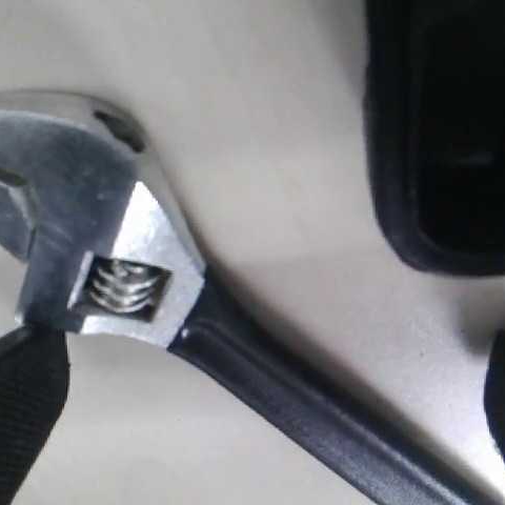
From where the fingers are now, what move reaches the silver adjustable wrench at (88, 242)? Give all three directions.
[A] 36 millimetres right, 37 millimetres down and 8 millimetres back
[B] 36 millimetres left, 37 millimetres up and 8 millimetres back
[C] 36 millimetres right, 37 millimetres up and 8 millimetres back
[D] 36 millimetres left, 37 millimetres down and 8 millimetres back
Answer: B
